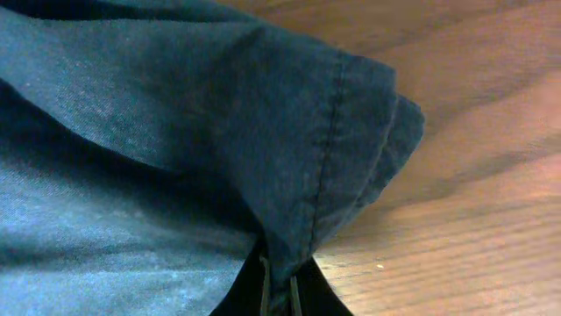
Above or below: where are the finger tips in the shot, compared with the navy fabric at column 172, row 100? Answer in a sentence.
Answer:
In the shot, the finger tips are below the navy fabric at column 172, row 100.
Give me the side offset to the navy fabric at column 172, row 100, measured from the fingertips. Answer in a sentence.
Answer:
The off-center distance of the navy fabric at column 172, row 100 from the gripper centerline is 3cm left.
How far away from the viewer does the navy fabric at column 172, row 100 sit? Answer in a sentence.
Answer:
The camera's distance to the navy fabric at column 172, row 100 comes out to 8cm.
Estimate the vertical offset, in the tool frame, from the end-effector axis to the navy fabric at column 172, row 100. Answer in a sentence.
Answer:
The up/down move of the end effector in its own frame that lines it up with the navy fabric at column 172, row 100 is 5cm up.
